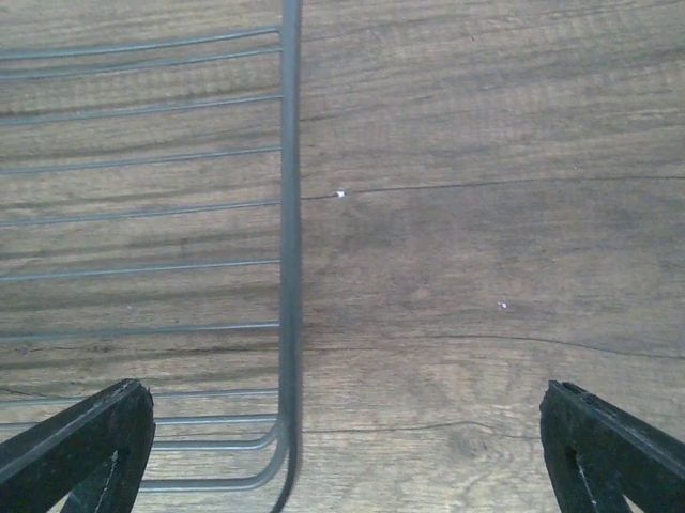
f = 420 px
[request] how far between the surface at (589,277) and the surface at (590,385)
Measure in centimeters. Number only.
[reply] 5.4
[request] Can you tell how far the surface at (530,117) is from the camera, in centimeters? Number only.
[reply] 24.0
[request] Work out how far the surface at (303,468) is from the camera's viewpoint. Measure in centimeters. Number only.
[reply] 19.8
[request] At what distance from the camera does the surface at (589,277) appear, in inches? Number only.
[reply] 8.5
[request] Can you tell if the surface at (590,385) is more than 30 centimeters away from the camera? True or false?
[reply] False.
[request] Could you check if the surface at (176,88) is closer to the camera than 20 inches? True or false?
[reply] True.
